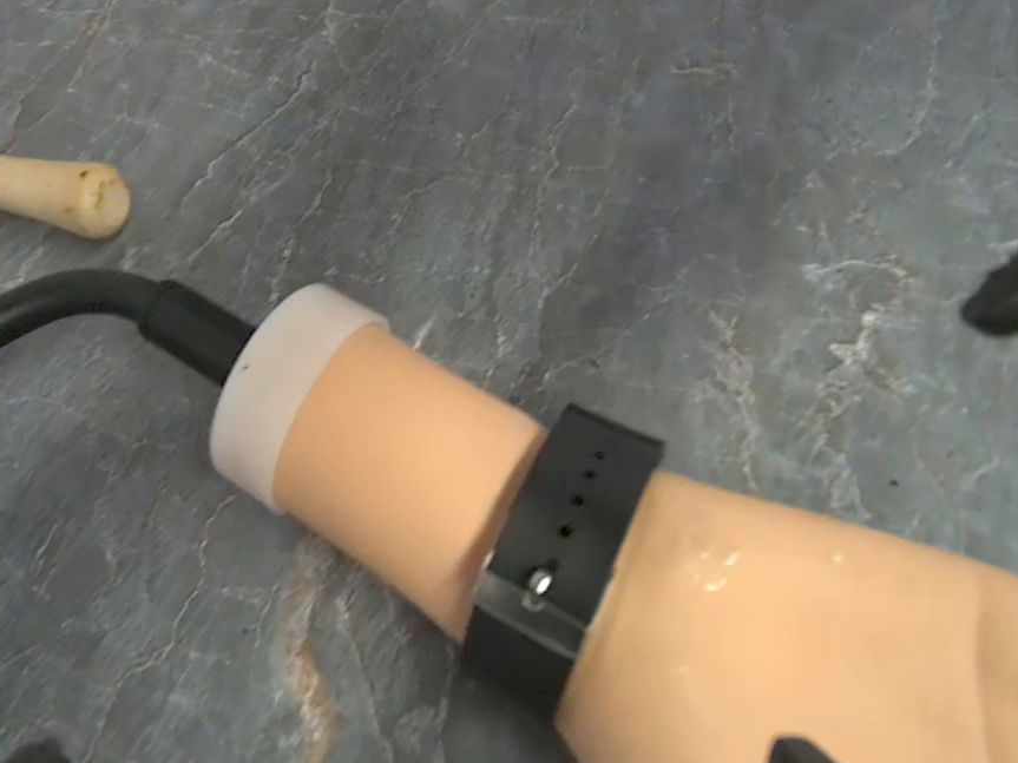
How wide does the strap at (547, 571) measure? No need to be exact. 2 centimetres
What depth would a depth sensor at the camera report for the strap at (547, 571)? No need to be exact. 14 centimetres
